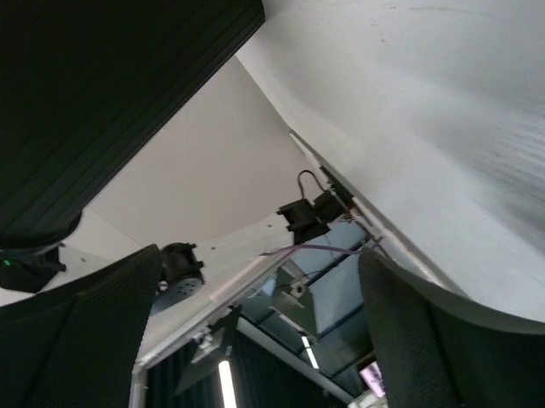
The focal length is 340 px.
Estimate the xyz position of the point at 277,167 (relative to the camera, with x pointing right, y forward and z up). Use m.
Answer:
(0.016, 1.031, 0.108)

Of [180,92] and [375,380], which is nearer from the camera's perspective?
[180,92]

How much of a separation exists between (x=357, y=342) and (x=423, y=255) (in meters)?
5.532

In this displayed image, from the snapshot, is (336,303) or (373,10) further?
(336,303)

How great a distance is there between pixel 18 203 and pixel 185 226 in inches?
30.68

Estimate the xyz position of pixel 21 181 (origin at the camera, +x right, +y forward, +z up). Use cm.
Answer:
(-17.0, 22.9, 1.5)

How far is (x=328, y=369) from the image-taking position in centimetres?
546.4

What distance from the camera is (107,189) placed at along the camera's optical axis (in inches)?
35.21

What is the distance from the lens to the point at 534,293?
0.167 m

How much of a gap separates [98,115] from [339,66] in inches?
6.38

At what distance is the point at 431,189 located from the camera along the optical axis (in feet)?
0.655

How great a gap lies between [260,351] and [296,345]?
0.508 meters

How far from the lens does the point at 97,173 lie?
0.904 ft

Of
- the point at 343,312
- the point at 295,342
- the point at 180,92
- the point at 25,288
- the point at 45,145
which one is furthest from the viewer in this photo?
the point at 343,312

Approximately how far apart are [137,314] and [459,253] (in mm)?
222

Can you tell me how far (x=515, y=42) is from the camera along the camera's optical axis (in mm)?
74

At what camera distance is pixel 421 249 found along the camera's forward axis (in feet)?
1.239

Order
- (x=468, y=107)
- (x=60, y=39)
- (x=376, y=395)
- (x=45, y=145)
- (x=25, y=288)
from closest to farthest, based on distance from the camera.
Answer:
(x=468, y=107) < (x=60, y=39) < (x=45, y=145) < (x=25, y=288) < (x=376, y=395)

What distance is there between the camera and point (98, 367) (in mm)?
96

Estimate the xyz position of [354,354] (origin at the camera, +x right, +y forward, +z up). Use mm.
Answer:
(1331, 5459, -2456)

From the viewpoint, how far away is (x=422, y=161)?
0.180m

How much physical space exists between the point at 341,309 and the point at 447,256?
500.3cm

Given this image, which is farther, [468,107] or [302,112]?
[302,112]
